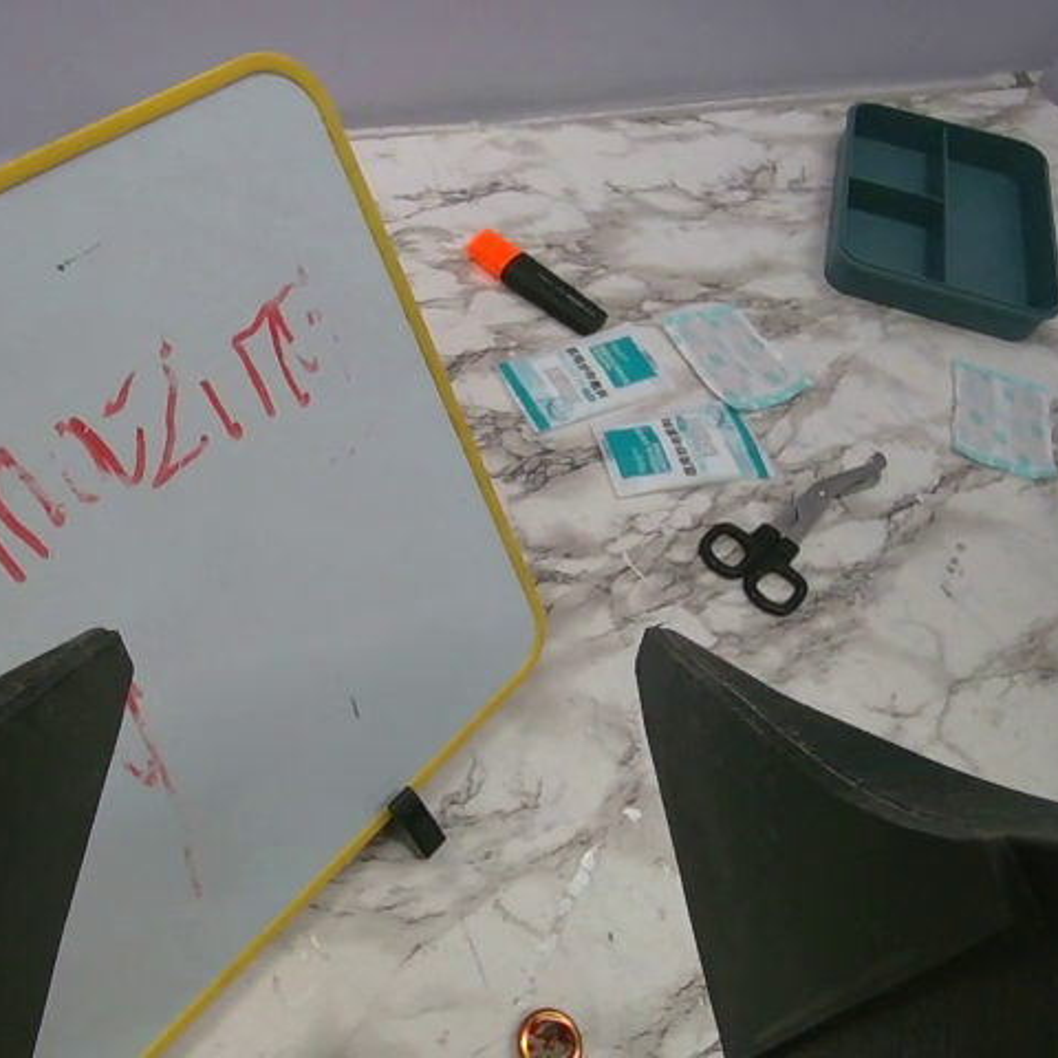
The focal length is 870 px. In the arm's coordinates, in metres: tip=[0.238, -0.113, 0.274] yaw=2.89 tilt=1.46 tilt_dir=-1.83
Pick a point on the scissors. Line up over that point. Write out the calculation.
Scissors: at (759, 556)
Going straight down, the gripper lands at: (361, 924)
Gap right in the picture ≈ 0.214 m
Gap up in the picture ≈ 0.189 m
Picture right, in the arm's axes = (cos(yaw), sin(yaw)) = (cos(2.89), sin(2.89)) = (-0.969, 0.249)
Picture up, in the arm's axes = (-sin(yaw), cos(yaw)) = (-0.249, -0.969)
Move = gap right · picture right + gap up · picture up = 0.214 · (-0.969, 0.249) + 0.189 · (-0.249, -0.969) = (-0.254, -0.130) m
New position = tip + move = (0.238, -0.113) + (-0.254, -0.130) = (-0.016, -0.243) m
Length of the move = √((-0.254)² + (-0.130)²) = 0.285 m
Lined up already (within 0.02 m)? 0.285 ≥ 0.02, so no
